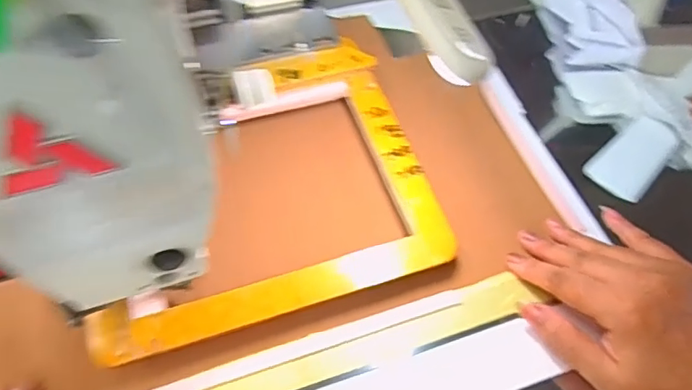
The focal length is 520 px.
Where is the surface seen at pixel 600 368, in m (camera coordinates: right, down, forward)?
(0.151, 0.103, 0.310)

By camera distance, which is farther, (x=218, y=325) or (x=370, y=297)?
(x=370, y=297)

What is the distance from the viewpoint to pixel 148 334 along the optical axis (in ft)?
1.031

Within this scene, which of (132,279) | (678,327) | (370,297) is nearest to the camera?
(132,279)

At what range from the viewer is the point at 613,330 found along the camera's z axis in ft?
0.993

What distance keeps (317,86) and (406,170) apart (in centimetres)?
10.4

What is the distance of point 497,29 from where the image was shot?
528 mm

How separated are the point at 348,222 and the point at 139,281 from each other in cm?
17.3

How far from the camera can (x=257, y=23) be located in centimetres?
44.4

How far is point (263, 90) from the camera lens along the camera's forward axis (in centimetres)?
26.4

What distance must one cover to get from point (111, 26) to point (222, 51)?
0.957ft

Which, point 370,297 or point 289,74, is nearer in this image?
point 370,297

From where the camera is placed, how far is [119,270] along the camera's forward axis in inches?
9.68

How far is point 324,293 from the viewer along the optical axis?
13.42 inches

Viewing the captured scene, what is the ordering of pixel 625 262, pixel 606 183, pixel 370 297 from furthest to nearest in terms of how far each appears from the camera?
pixel 606 183 → pixel 370 297 → pixel 625 262

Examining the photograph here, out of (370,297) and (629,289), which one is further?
(370,297)

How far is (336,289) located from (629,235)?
206 mm

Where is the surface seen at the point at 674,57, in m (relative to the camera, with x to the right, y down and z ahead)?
(0.298, -0.124, 0.473)

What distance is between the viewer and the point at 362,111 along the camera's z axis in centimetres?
41.8

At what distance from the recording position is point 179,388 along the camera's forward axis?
1.041 ft

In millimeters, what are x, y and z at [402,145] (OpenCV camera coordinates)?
(43, -38, 399)

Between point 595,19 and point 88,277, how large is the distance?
0.476 m

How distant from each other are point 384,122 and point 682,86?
0.928 ft
